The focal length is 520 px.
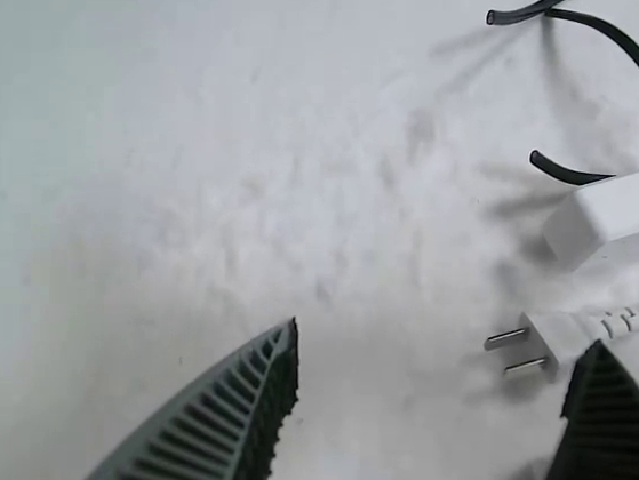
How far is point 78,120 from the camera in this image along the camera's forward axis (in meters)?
0.221

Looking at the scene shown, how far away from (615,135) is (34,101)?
0.779 feet

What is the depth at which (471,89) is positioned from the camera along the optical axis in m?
0.207

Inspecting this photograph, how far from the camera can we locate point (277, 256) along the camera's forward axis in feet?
0.625

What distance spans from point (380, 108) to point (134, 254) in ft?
0.366

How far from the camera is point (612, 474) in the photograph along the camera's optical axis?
0.083 meters

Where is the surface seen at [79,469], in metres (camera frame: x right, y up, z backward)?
(-0.080, -0.076, -0.172)

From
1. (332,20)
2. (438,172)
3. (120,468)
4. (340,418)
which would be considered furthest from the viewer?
(332,20)

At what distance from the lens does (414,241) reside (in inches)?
7.37

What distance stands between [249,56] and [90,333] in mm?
129

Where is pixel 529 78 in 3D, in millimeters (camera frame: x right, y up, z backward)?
(82, 63, -206)

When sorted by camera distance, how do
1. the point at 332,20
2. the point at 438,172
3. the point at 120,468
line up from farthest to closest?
the point at 332,20 > the point at 438,172 > the point at 120,468

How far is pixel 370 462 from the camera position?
0.165 m

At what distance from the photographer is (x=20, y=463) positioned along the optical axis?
6.86 inches

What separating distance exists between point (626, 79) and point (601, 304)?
91 millimetres

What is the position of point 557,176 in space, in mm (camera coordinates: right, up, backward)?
(82, 22, -180)

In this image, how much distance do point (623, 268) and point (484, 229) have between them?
1.85 inches

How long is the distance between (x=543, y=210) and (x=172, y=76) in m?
0.160

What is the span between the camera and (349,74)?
0.215 m

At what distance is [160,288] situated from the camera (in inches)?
7.55

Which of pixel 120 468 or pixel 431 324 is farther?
pixel 431 324

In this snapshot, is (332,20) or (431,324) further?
(332,20)
